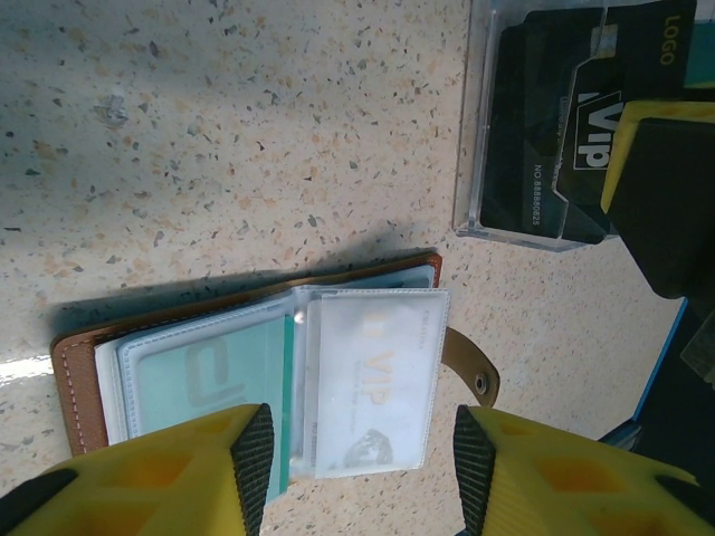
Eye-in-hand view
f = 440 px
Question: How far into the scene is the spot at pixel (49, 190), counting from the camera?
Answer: About 11.0 centimeters.

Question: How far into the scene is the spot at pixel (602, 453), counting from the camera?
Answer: About 6.7 centimeters.

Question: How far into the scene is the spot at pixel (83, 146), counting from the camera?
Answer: About 11.1 centimeters.

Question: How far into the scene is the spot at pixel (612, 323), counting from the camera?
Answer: About 41.1 centimeters.

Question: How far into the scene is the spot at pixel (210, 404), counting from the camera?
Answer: About 14.6 centimeters.

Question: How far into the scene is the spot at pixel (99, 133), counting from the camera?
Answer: About 11.3 centimeters.

